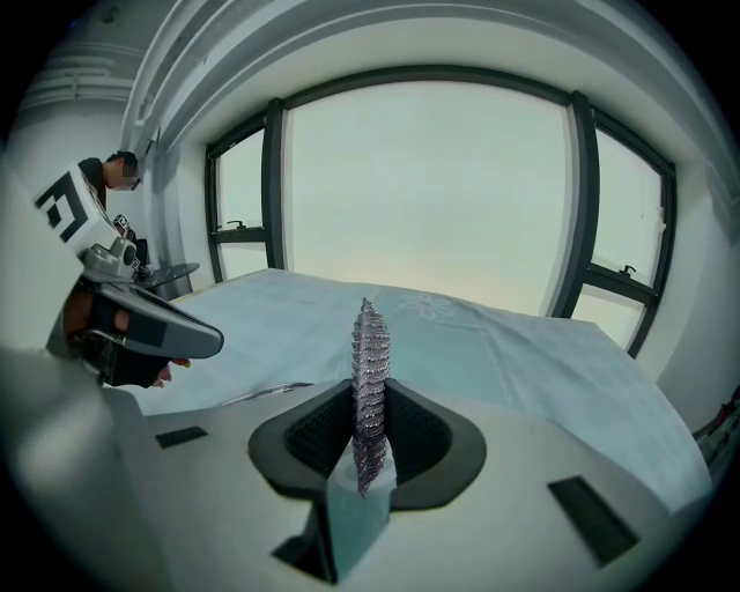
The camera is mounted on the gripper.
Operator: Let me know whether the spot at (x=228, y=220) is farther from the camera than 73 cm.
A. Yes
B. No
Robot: A
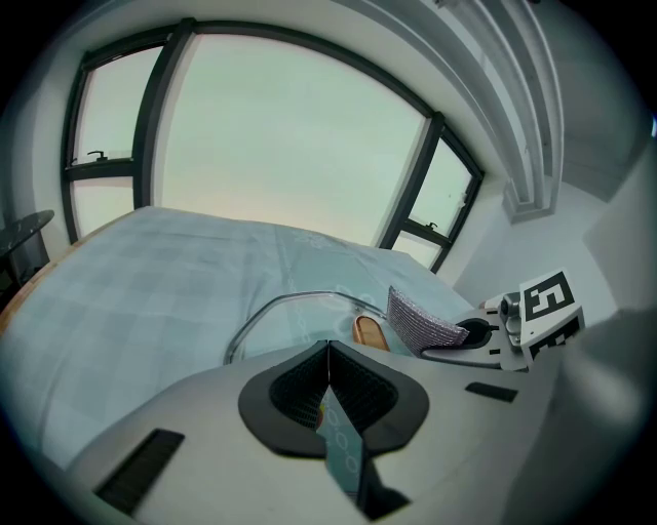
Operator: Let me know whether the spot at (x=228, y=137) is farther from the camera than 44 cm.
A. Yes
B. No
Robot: A
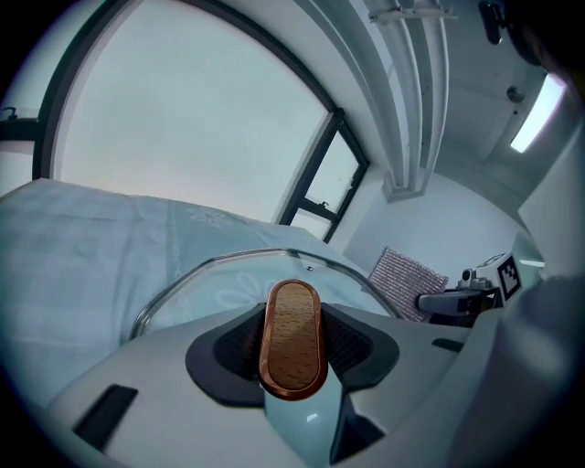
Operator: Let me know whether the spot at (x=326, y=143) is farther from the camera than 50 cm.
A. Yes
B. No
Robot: A
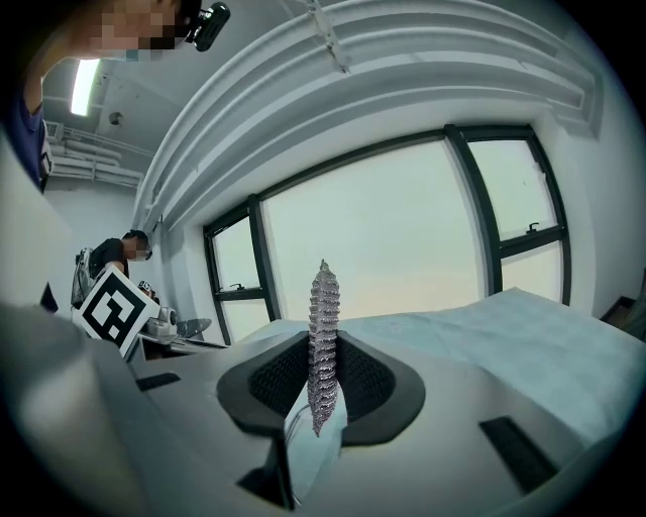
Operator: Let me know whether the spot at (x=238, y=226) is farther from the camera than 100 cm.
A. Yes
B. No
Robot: A
